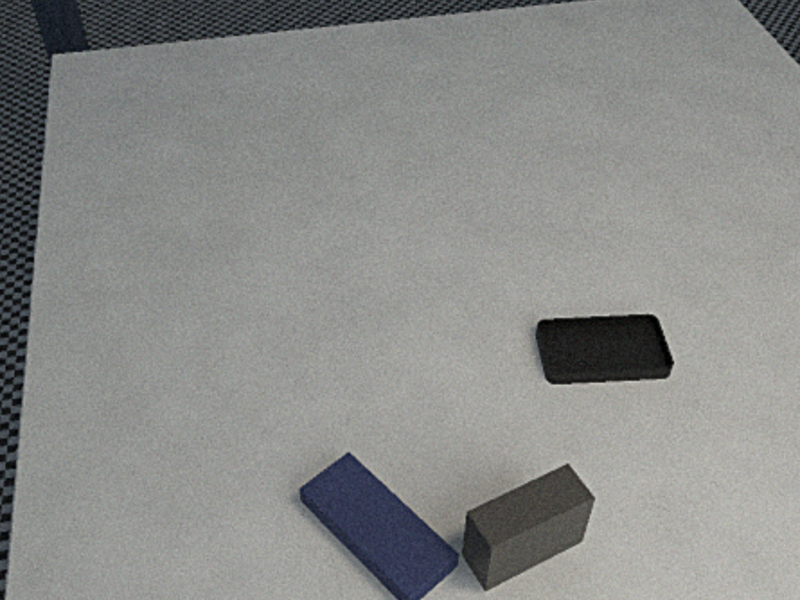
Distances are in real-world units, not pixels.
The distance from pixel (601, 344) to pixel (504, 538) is 25 centimetres.
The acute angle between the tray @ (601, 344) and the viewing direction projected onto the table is 86°.
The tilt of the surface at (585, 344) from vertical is 90°.
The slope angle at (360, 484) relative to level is 0°.
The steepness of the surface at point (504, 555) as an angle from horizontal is 90°.
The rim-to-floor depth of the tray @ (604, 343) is 1 centimetre.
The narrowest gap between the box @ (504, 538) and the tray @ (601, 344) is 12 centimetres.
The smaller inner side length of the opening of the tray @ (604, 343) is 6 centimetres.
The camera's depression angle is 46°.
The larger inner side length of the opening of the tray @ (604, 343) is 10 centimetres.
